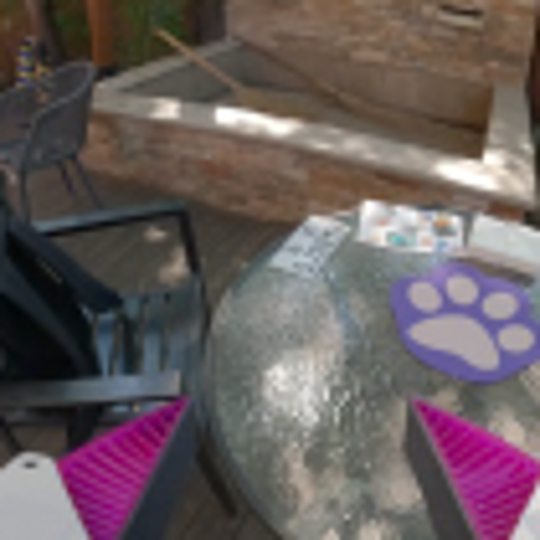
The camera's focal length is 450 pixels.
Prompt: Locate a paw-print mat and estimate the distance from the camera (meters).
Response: [475, 316], 0.67 metres

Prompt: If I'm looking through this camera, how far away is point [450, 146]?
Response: 2.82 metres.

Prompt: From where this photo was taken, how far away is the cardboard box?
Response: I can't see the cardboard box here.

